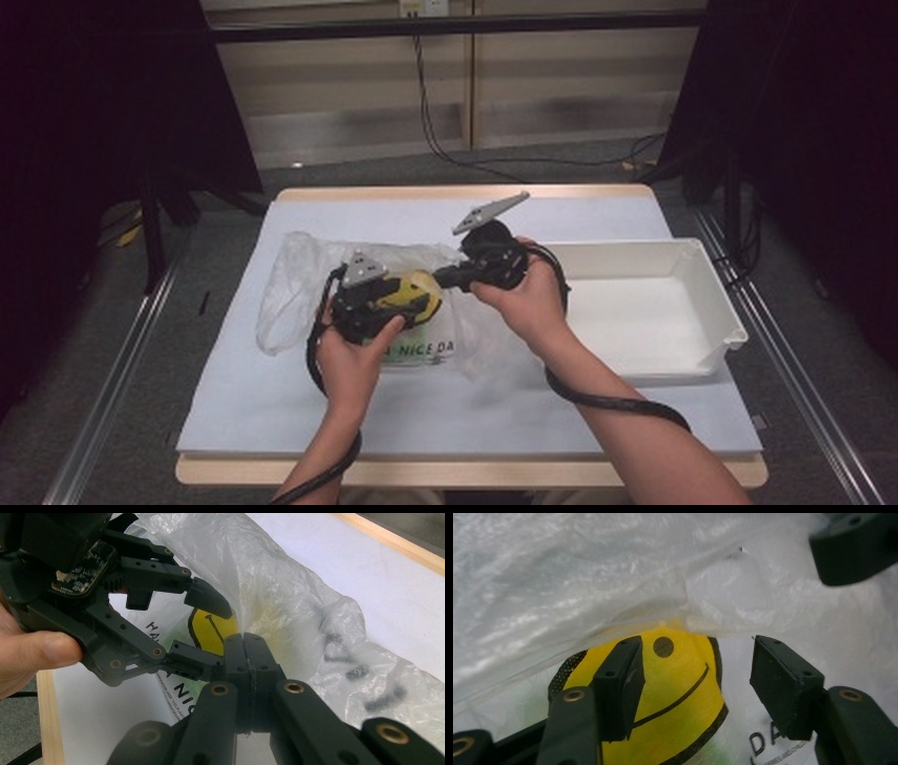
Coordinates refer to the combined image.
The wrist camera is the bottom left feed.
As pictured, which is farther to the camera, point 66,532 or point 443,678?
point 443,678

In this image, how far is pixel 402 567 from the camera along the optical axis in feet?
1.04

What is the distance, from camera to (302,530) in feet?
1.27

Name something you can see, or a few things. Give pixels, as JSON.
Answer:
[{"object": "plastic bag", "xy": [294, 602]}]

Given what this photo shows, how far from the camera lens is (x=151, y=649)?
0.439ft

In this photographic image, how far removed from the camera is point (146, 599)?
19.3 centimetres

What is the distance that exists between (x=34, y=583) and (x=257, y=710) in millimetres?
130

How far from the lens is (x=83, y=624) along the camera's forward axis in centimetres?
12.4

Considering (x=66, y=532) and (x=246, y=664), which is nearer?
(x=246, y=664)

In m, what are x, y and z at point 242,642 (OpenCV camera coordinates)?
(0.010, 0.002, 0.108)

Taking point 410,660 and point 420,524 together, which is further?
point 420,524

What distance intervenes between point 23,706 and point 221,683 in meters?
1.36

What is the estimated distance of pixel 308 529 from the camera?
385 mm

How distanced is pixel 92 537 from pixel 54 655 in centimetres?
7.0

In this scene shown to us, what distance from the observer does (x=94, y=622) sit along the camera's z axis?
129 mm

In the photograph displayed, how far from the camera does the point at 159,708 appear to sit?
251mm

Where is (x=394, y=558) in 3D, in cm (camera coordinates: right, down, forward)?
(25.0, -11.6, 32.9)

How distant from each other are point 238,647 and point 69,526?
10.3cm
